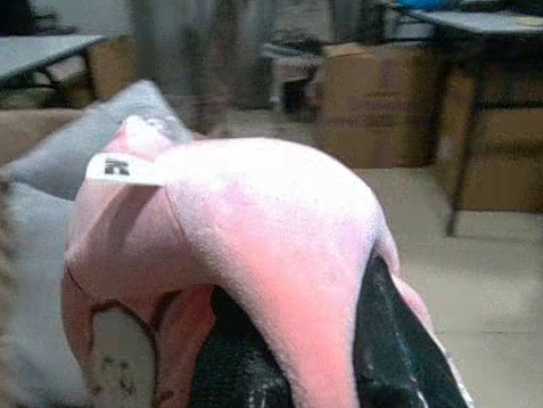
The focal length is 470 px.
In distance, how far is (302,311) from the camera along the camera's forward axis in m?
0.062

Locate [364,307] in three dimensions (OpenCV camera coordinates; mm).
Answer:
(14, 15, 68)

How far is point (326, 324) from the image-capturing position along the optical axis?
62mm

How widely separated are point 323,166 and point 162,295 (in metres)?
0.044

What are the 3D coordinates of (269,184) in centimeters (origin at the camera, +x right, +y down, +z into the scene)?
(0.0, -0.3, 7.5)

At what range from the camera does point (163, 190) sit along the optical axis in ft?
0.271

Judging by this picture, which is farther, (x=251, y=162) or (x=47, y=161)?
(x=47, y=161)

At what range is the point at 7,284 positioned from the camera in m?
0.497

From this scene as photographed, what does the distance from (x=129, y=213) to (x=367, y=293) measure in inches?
1.89

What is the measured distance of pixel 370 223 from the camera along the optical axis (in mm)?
77

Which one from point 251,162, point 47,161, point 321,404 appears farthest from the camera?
point 47,161

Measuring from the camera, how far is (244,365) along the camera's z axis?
0.199 ft

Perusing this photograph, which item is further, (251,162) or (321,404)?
(251,162)

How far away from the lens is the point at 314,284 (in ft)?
0.212

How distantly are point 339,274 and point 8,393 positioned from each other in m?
0.543

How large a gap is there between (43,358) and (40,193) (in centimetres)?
21.5

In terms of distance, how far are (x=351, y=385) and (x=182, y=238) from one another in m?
0.034

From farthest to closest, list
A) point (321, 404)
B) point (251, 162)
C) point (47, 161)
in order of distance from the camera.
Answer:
point (47, 161), point (251, 162), point (321, 404)

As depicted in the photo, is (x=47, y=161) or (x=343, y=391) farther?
(x=47, y=161)

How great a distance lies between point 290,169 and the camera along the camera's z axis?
3.10 inches

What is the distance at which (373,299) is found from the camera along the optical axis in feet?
0.228

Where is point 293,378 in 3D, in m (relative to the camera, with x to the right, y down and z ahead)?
(0.003, 0.022, 0.059)
